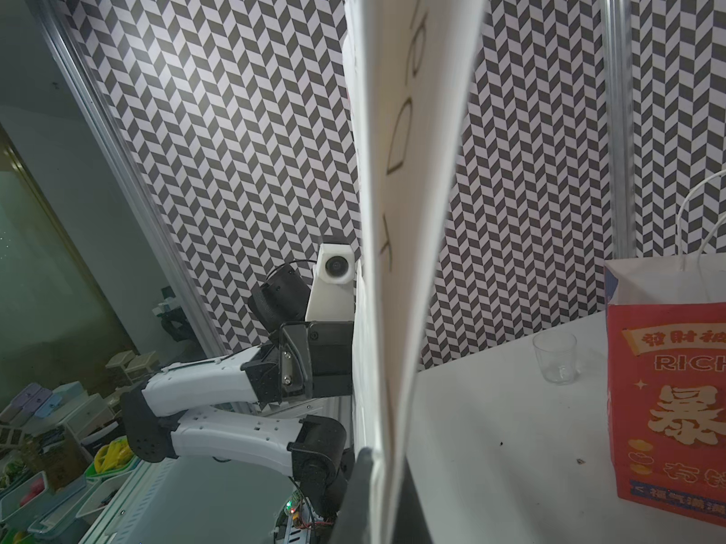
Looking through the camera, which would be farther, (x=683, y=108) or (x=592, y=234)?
(x=592, y=234)

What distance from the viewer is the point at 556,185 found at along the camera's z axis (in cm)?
69.6

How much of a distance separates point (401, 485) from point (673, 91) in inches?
29.79

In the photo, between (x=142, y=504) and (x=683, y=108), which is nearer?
(x=683, y=108)

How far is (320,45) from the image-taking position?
0.59 meters

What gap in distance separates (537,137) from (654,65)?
19.0 centimetres

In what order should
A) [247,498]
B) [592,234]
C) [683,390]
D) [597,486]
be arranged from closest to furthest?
[683,390]
[597,486]
[247,498]
[592,234]

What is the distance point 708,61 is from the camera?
461mm

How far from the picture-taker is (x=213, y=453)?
41.6 centimetres

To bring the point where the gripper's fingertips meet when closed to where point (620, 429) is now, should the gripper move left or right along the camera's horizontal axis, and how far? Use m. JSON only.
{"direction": "right", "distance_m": 0.292}

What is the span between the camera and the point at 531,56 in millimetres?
626

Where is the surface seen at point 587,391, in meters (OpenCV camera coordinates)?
(0.398, 0.197, 0.535)

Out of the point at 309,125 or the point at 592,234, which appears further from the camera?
the point at 592,234

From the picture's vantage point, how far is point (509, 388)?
0.59 m

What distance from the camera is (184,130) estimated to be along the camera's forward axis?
24.09 inches

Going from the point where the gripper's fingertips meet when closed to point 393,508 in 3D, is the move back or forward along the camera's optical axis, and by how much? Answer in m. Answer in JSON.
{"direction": "back", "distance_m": 0.027}

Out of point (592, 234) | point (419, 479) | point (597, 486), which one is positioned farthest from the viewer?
point (592, 234)

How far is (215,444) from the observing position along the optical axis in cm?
41.0

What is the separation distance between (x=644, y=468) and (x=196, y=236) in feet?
2.67

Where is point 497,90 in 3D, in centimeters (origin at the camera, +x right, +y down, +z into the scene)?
(27.4, -34.5, 63.9)

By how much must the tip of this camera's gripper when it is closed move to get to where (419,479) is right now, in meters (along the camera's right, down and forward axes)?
(0.084, 0.253, 0.381)

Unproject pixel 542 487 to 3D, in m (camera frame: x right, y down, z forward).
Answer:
(0.248, 0.280, 0.413)

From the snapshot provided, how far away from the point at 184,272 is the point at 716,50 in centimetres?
97.8

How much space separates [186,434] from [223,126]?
520 millimetres

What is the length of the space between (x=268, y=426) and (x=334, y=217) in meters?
0.41

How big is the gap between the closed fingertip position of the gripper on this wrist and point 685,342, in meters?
0.35

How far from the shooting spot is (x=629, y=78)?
0.59 meters
